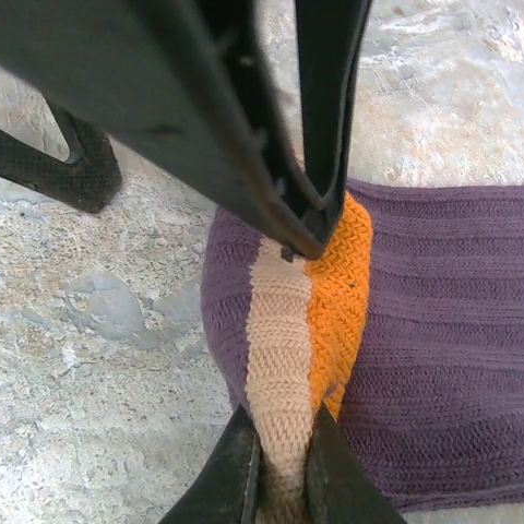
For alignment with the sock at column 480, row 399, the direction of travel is right.
